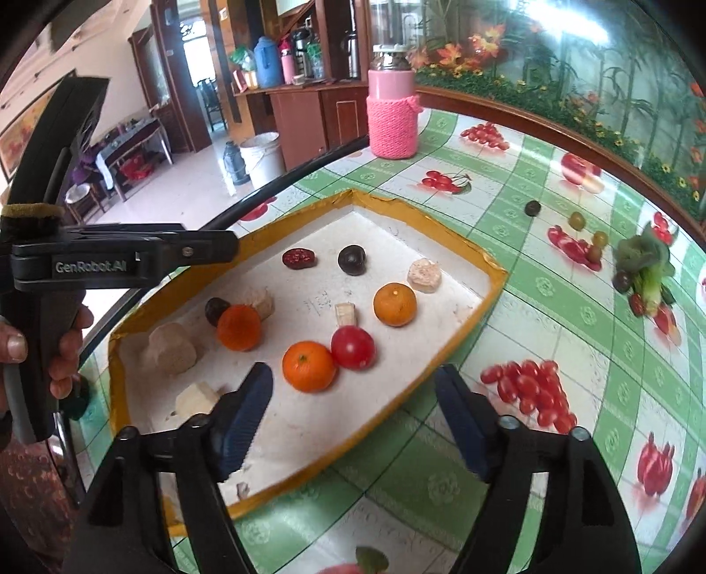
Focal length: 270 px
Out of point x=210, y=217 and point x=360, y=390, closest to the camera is point x=360, y=390.
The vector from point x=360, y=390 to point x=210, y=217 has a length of 1.935 m.
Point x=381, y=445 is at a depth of 0.153 m.
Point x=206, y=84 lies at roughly 2.739 m from the camera.
